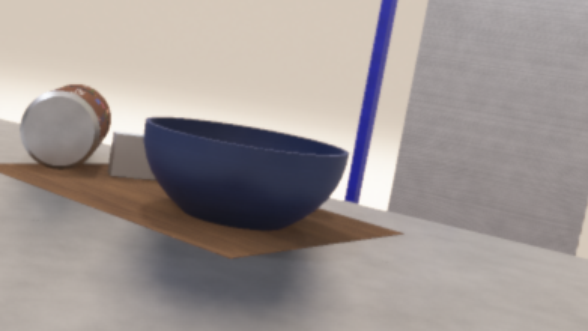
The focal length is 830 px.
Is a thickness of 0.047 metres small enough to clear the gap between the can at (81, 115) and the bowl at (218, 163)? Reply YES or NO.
YES
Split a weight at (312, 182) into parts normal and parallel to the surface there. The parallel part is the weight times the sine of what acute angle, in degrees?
75
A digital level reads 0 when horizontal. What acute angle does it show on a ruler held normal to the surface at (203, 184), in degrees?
28
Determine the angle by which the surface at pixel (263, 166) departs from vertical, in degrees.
7
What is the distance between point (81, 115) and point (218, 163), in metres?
0.188
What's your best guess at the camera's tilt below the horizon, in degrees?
7
